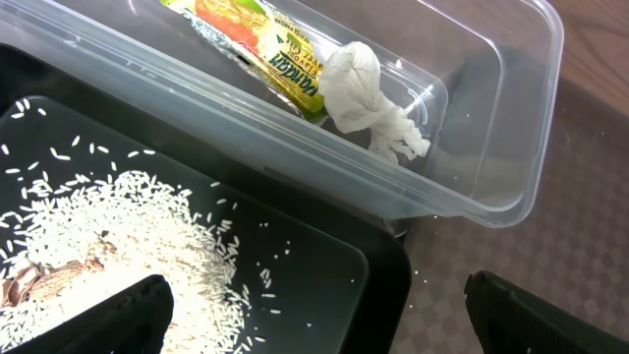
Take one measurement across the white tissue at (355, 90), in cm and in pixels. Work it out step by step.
True size ~ 8.7 cm
Edge pixels: (332, 52), (396, 157)
Size in the image = sqrt((396 - 332)**2 + (157 - 52)**2) = 123 px
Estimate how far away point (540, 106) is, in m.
0.155
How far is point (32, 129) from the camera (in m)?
0.193
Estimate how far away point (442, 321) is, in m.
0.226
